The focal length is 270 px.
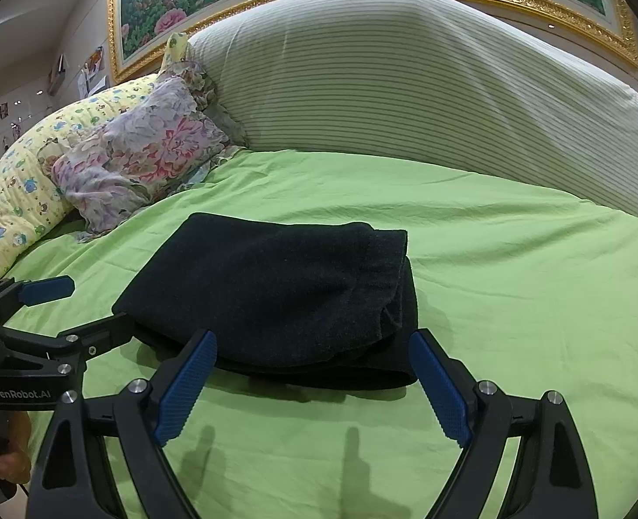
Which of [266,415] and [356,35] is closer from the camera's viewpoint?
[266,415]

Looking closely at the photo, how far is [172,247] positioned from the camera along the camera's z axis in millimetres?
236

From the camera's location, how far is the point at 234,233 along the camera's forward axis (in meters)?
0.242

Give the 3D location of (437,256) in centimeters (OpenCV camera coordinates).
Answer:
(13.1, -0.3, 27.7)

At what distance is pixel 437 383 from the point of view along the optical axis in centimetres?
8.5

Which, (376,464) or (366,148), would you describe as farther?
(366,148)

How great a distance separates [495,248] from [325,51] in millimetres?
416

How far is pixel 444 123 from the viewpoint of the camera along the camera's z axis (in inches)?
14.45

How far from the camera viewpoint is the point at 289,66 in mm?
415

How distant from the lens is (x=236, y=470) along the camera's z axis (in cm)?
13.6

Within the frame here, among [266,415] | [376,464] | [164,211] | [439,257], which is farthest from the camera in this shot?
[164,211]

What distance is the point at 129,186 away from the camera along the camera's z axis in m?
0.411

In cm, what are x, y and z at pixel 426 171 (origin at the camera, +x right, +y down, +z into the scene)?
(17.4, -14.1, 39.5)

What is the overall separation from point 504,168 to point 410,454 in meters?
0.440

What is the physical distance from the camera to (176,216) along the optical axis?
1.327ft

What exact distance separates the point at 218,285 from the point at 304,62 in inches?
17.09

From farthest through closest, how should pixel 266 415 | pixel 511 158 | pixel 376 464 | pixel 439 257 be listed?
pixel 511 158, pixel 439 257, pixel 266 415, pixel 376 464

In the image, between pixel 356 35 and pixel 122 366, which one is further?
pixel 356 35

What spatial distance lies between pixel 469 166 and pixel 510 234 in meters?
0.170

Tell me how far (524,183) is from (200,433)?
21.71 inches

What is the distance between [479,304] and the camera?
22.7 cm

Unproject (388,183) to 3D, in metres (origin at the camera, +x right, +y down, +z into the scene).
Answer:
(0.106, -0.114, 0.385)

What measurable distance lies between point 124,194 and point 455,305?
0.555 meters
